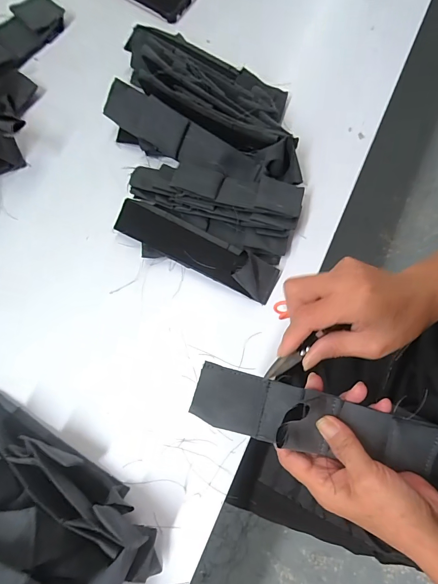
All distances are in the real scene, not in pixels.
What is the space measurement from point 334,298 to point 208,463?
240 mm

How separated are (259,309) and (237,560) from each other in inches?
37.44

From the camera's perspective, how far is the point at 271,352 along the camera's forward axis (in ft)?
1.288

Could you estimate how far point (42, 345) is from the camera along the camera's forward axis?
0.418m

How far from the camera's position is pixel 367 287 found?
0.735ft

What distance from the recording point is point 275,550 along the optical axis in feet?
3.137

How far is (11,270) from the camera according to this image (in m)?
0.451

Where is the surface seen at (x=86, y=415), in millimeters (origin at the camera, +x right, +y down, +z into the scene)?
(-144, 138, 384)

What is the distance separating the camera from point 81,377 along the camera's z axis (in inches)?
15.70

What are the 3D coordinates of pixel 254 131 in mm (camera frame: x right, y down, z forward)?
(44, -175, 432)

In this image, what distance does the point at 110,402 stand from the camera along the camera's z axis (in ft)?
1.263

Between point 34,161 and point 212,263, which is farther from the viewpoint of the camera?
point 34,161

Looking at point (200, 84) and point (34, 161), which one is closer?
point (200, 84)

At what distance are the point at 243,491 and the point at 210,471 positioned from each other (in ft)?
0.464

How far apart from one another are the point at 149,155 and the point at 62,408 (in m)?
0.325

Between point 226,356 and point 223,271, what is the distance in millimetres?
98

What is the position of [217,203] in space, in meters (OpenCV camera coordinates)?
(0.001, -0.096, 0.428)

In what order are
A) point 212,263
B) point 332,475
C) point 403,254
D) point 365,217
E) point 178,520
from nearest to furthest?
1. point 332,475
2. point 178,520
3. point 212,263
4. point 403,254
5. point 365,217

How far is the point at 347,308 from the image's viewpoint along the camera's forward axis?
0.225m

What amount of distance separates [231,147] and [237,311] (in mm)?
196

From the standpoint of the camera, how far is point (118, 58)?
21.31 inches

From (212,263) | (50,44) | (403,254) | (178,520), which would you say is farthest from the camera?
(403,254)

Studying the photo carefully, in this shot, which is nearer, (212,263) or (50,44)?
(212,263)
